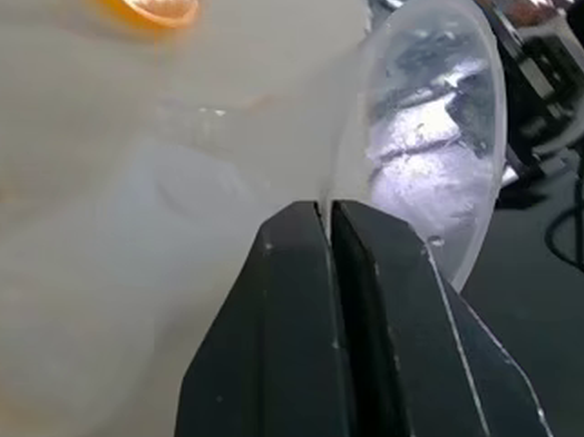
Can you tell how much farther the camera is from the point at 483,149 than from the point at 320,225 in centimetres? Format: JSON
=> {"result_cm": 9.9}
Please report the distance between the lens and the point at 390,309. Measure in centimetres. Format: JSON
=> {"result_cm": 6.7}
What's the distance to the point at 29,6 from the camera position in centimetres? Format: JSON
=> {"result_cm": 40.1}
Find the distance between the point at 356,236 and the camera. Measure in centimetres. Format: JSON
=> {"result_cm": 8.0}
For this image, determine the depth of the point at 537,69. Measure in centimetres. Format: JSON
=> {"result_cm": 38.7}
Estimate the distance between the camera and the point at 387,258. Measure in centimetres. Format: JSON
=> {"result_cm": 7.5}
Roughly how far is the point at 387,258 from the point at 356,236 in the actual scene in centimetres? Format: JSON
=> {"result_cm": 0.6}
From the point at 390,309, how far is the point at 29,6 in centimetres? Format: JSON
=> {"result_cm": 39.3}
